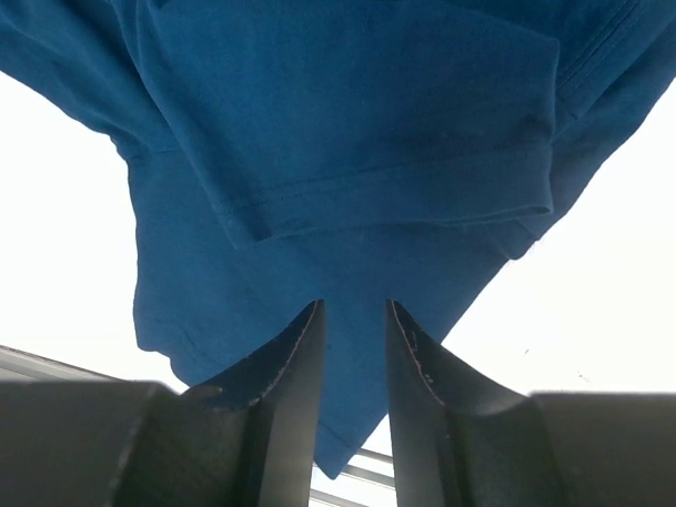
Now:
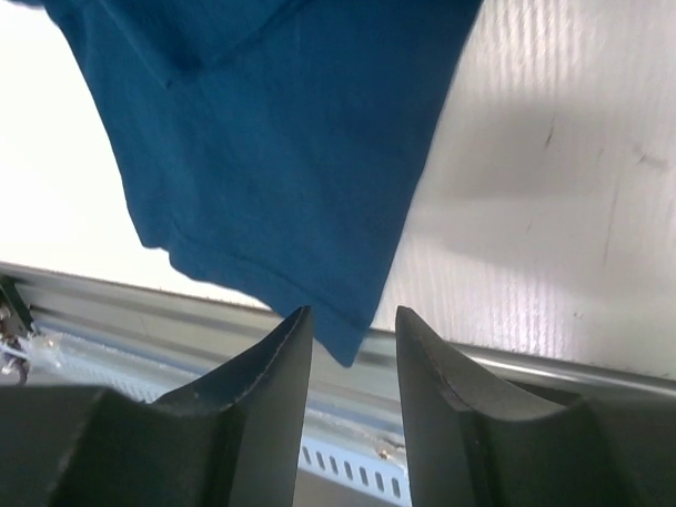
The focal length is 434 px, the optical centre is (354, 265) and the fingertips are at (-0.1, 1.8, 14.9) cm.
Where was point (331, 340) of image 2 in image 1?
[322, 455]
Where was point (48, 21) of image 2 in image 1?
[114, 154]
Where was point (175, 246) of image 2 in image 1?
[183, 357]
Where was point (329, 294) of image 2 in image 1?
[329, 418]
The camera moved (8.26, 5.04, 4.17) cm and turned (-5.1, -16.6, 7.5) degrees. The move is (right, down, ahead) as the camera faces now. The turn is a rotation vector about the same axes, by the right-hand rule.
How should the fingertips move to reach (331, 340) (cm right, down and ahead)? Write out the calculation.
In image 1: (322, 455)
Lens distortion: small
With the camera's turn undone = (322, 455) rotated by (5.1, 16.6, -7.5) degrees = (471, 409)
Disparity in x = 471 - 331 = 140 px
Pixels from centre = 471 - 354 = 117 px
Depth = (focal length × move right - pixels from centre × move ahead) / disparity = (434 × 8.26 - 117 × 4.17) / 140 = (3584.84 - 487.89) / 140 = 3096.95 / 140 = 22.1 cm
Right of the camera = (x - centre x) × depth / focal length = (331 - 354) × 22.1 / 434 = -1.2 cm
Down from the camera = (y - centre y) × depth / focal length = (340 - 265) × 22.1 / 434 = 3.8 cm
Offset = (right, down, depth) - fingertips = (-1.2, 3.8, 22.1) - (-0.1, 1.8, 14.9) = (-1.1, 2.0, 7.2) cm
If I closed now, would that point be between the fingertips? no
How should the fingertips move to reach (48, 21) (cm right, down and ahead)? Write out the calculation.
In image 1: (114, 154)
Lens distortion: small
With the camera's turn undone = (114, 154) rotated by (5.1, 16.6, -7.5) degrees = (242, 148)
Disparity in x = 242 - 48 = 194 px
Pixels from centre = 242 - 354 = -112 px
Depth = (focal length × move right - pixels from centre × move ahead) / disparity = (434 × 8.26 - (-112) × 4.17) / 194 = (3584.84 - (-467.04)) / 194 = 4051.88 / 194 = 20.9 cm
Right of the camera ≈ -14.9 cm
Down from the camera ≈ -11.9 cm
Offset = (right, down, depth) - fingertips = (-14.9, -11.9, 20.9) - (-0.1, 1.8, 14.9) = (-14.8, -13.7, 6.0) cm
If I closed now, would that point be between the fingertips? no
